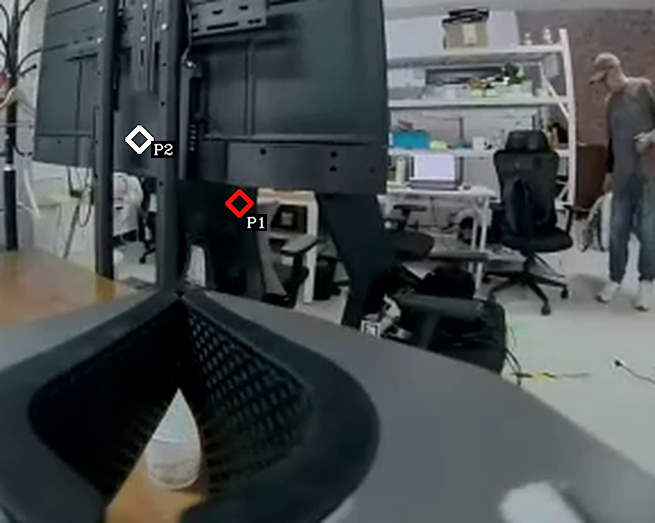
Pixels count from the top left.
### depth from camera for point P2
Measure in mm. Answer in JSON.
{"value_mm": 730}

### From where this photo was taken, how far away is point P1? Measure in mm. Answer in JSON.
{"value_mm": 1195}

